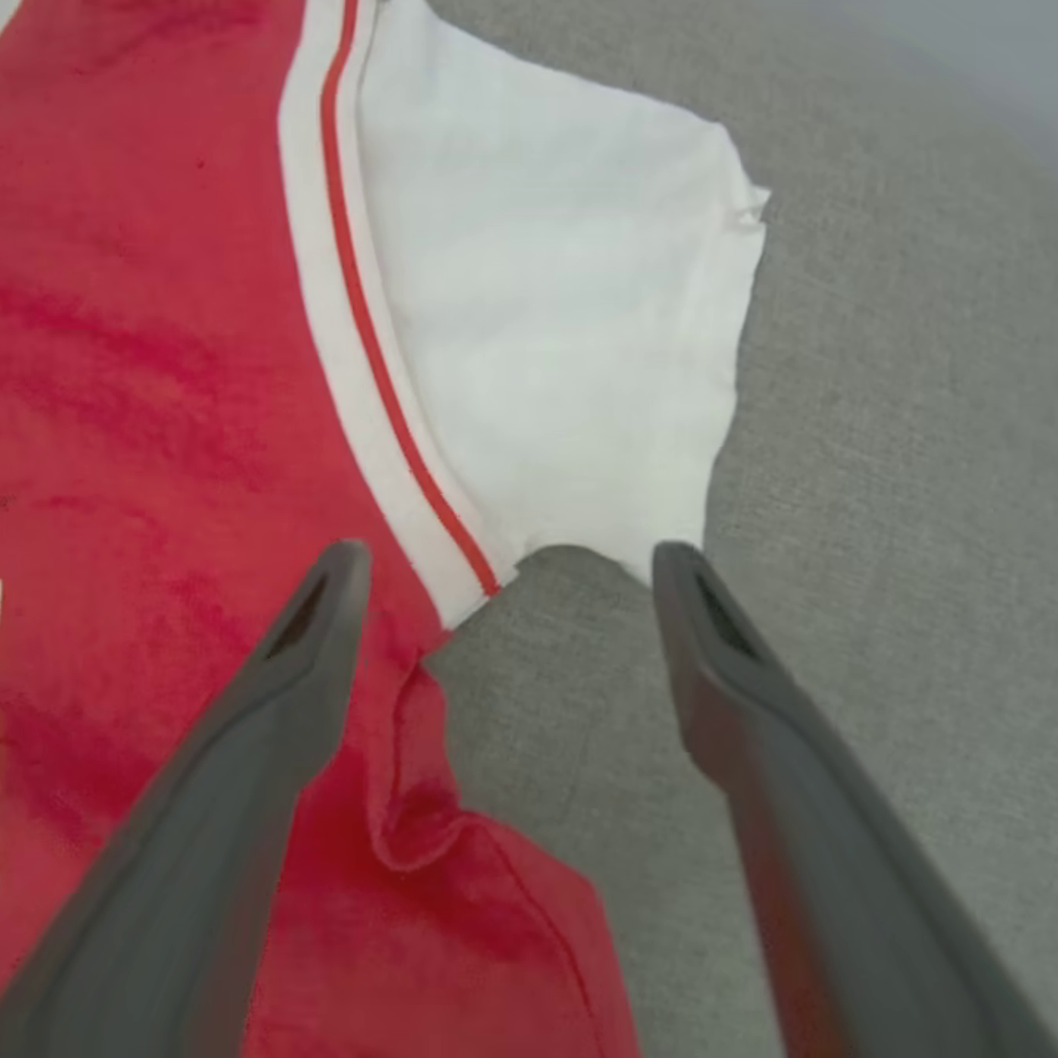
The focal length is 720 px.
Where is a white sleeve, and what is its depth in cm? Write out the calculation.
Location: (567, 200)
Edges: (496, 534), (577, 79)
Apparent size = √((577 - 496)² + (534 - 79)²) = 462 px
Actual size ≈ 11.9 cm
Depth = focal length · actual size / apparent size = 720 · 11.9 / 462 = 18.5 cm
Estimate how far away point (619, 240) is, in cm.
18.2
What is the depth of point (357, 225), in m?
0.166
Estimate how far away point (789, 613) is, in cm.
18.6
